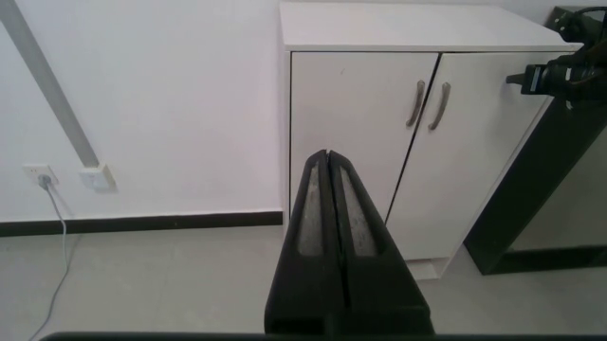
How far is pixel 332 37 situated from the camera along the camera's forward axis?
574mm

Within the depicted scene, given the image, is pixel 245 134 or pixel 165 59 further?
pixel 245 134

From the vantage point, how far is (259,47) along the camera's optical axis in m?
0.85

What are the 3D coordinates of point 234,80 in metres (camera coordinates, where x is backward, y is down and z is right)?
(-0.909, -0.272, -0.196)

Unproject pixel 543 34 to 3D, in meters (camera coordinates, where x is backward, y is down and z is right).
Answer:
(-0.638, -0.290, 0.508)

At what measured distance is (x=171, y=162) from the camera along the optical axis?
108.7cm

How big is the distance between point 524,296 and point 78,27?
66.13 inches

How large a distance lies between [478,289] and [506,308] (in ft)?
0.35

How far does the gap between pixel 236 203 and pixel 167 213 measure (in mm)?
289

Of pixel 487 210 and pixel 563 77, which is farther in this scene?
pixel 487 210

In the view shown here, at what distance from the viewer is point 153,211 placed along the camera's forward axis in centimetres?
124.2

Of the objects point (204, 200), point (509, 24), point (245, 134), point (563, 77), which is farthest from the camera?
point (204, 200)

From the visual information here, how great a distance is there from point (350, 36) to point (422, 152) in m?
0.33

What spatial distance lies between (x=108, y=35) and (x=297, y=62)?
58.2 cm

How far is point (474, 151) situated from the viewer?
757 millimetres

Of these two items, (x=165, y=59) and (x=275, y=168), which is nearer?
(x=165, y=59)

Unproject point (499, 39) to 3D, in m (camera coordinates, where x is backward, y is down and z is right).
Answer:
(-0.612, -0.268, 0.396)

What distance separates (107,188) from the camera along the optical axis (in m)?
1.13

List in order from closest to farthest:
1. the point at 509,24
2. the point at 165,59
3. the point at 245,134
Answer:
the point at 509,24, the point at 165,59, the point at 245,134

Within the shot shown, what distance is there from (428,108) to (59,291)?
1.35m

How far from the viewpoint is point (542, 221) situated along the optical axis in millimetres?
1024

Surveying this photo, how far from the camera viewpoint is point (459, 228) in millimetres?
972

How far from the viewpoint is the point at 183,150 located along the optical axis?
1054 millimetres
